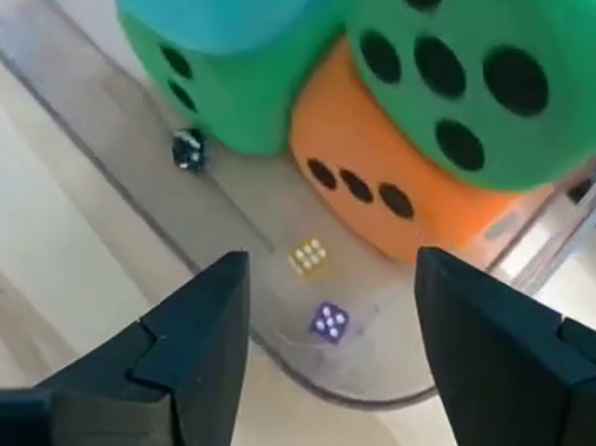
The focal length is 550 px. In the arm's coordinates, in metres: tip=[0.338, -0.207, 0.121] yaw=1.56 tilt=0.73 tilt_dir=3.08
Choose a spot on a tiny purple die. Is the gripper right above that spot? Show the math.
Tiny purple die: pixel (330, 323)
Spot straight below the gripper: (299, 346)
Error right in the picture: about 0.014 m
Error up in the picture: about 0.009 m
Picture right, in the arm's axes = (cos(yaw), sin(yaw)) = (cos(1.56), sin(1.56)) = (0.011, 1.000)
Picture up, in the arm's axes = (-sin(yaw), cos(yaw)) = (-1.000, 0.011)
Move = error right * picture right + error up * picture up = 0.014 * (0.011, 1.000) + 0.009 * (-1.000, 0.011) = (-0.009, 0.014) m
New position = tip + move = (0.338, -0.207) + (-0.009, 0.014) = (0.329, -0.193) m
Length of the move = sqrt((-0.009)^2 + 0.014^2) = 0.017 m
Lined up (within 0.02 m)? 0.017 < 0.02, so yes
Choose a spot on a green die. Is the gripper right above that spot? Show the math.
Green die: pixel (558, 2)
Spot straight below the gripper: (299, 346)
Error right in the picture: about 0.040 m
Error up in the picture: about 0.049 m
Picture right, in the arm's axes = (cos(yaw), sin(yaw)) = (cos(1.56), sin(1.56)) = (0.011, 1.000)
Picture up, in the arm's axes = (-sin(yaw), cos(yaw)) = (-1.000, 0.011)
Move = error right * picture right + error up * picture up = 0.040 * (0.011, 1.000) + 0.049 * (-1.000, 0.011) = (-0.049, 0.041) m
New position = tip + move = (0.338, -0.207) + (-0.049, 0.041) = (0.289, -0.166) m
Length of the move = sqrt((-0.049)^2 + 0.041^2) = 0.064 m
Lined up (within 0.02 m)? 0.064 >= 0.02, so no
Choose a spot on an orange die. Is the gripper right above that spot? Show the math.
Orange die: pixel (408, 207)
Spot straight below the gripper: (299, 346)
Error right in the picture: about 0.034 m
Error up in the picture: about 0.040 m
Picture right, in the arm's axes = (cos(yaw), sin(yaw)) = (cos(1.56), sin(1.56)) = (0.011, 1.000)
Picture up, in the arm's axes = (-sin(yaw), cos(yaw)) = (-1.000, 0.011)
Move = error right * picture right + error up * picture up = 0.034 * (0.011, 1.000) + 0.040 * (-1.000, 0.011) = (-0.040, 0.034) m
New position = tip + move = (0.338, -0.207) + (-0.040, 0.034) = (0.298, -0.173) m
Length of the move = sqrt((-0.040)^2 + 0.034^2) = 0.052 m
Lined up (within 0.02 m)? 0.052 >= 0.02, so no
